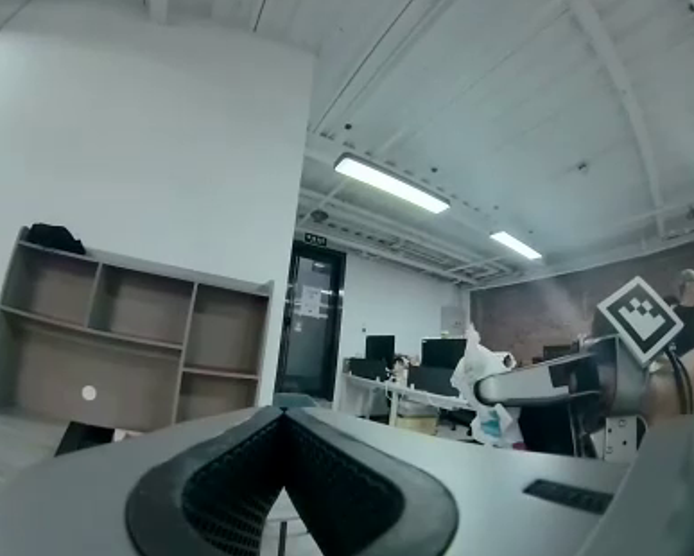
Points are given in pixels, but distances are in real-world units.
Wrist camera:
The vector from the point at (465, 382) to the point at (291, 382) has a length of 3.7 m.
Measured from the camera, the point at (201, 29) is 1.0 m away.
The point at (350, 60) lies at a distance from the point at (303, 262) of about 2.9 m.
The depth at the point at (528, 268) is 4.6 m.
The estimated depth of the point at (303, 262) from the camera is 4.0 m.
